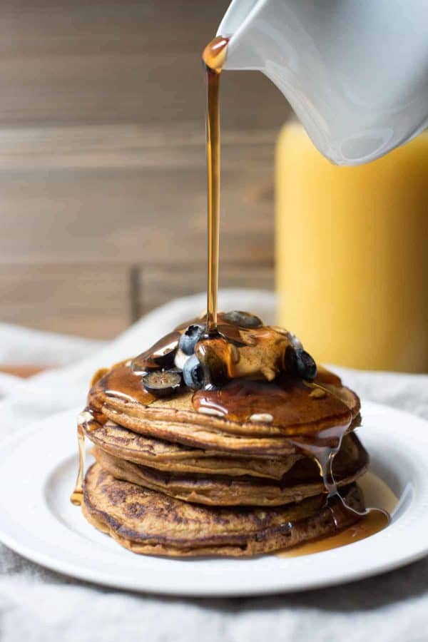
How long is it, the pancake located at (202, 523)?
Around 0.102 m long.
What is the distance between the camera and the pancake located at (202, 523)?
0.458 m, roughly.
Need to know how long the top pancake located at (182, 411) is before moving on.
Best guess, 0.101 m.
